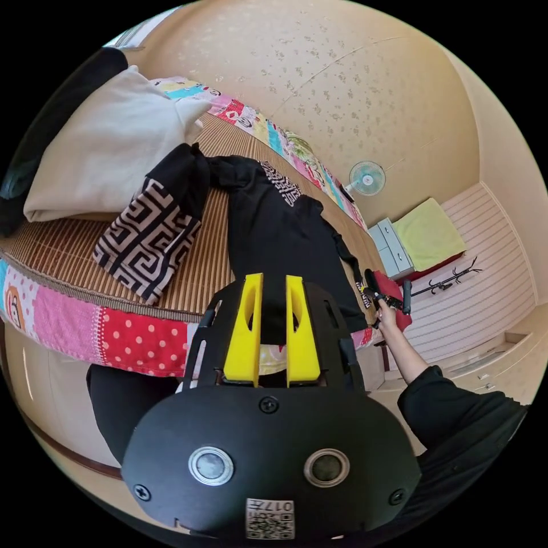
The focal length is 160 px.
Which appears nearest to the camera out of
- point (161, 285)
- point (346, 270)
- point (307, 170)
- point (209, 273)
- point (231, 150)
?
point (161, 285)

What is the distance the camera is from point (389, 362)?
94.80 inches

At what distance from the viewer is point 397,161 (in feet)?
4.254

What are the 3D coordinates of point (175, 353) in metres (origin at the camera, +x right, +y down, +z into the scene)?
(-0.141, 0.101, 0.184)

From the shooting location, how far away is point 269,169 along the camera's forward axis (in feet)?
1.816

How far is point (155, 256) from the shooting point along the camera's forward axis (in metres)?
0.192

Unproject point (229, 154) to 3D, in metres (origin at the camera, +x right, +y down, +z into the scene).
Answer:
(-0.165, -0.432, 0.443)

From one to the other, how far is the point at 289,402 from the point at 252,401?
0.013 m

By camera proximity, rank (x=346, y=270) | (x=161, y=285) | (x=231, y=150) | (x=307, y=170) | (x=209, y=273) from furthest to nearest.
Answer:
(x=307, y=170), (x=346, y=270), (x=231, y=150), (x=209, y=273), (x=161, y=285)

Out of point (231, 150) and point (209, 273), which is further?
point (231, 150)

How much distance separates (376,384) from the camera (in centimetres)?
203.2

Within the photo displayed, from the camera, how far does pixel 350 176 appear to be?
140.7 centimetres

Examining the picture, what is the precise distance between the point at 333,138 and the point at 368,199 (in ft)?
3.278

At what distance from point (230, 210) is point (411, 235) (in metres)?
2.713

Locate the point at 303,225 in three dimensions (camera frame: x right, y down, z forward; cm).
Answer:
(9.3, -19.0, 54.5)

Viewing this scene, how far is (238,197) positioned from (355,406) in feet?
1.377

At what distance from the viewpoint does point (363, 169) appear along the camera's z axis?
1.278 meters

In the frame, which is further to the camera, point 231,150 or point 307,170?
point 307,170

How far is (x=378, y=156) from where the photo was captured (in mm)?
1296

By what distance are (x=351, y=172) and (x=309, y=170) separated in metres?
0.714

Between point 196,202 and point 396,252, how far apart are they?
8.465ft

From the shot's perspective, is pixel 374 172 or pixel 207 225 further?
pixel 374 172

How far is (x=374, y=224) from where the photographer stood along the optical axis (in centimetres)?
226.8
